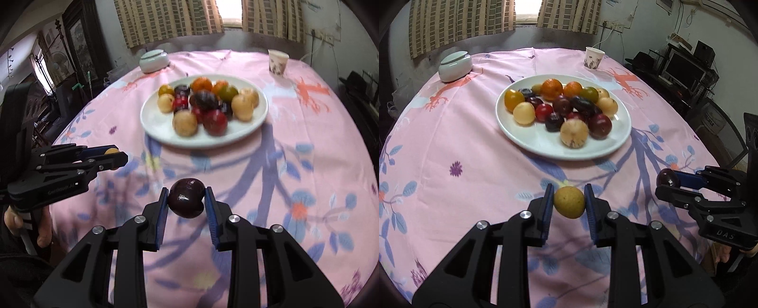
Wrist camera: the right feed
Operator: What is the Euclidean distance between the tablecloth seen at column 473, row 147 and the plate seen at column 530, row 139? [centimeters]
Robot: 9.8 centimeters
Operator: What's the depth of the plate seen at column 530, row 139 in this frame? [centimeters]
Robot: Its depth is about 21.9 centimeters.
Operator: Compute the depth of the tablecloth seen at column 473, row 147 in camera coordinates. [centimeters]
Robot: Its depth is about 20.1 centimeters.
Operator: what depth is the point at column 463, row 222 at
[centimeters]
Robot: About 13.0 centimeters from the camera.
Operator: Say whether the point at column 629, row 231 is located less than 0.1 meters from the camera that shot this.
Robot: yes
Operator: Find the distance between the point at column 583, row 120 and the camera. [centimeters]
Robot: I'd say 23.7 centimeters.
